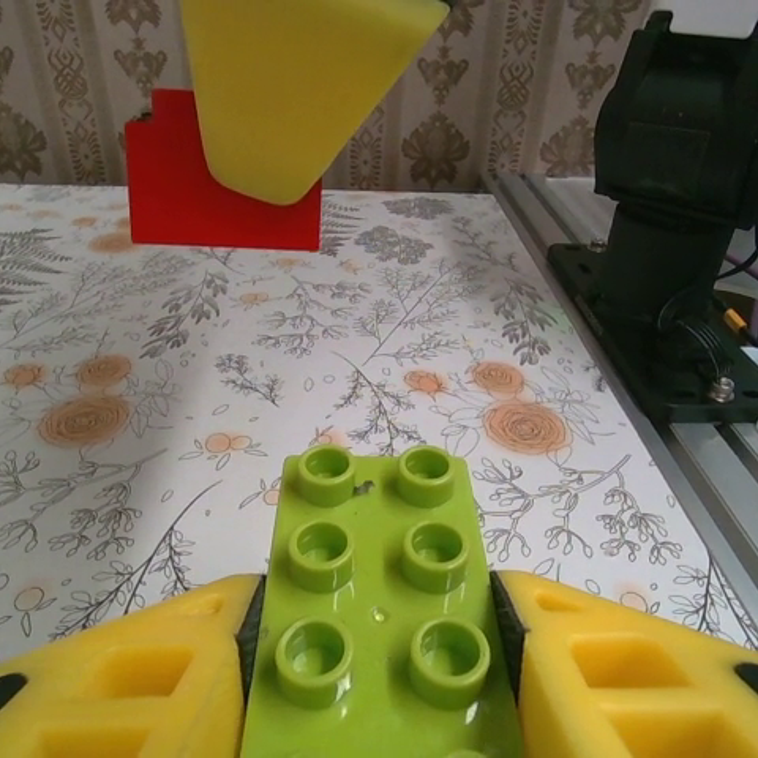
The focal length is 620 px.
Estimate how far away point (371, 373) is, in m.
0.319
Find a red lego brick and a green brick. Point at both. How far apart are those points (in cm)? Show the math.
Red lego brick: pixel (179, 206), depth ≈ 10.1 cm
Green brick: pixel (379, 664), depth ≈ 7.4 cm
Gap in the image plane ≈ 7.1 cm
Depth gap = 10.1 − 7.4 = 2.7 cm
Total distance = √(gap in the image plane² + depth gap²) = √(7.1² + 2.7²) = 7.6 cm
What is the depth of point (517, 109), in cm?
59.9
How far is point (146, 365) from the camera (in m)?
0.318
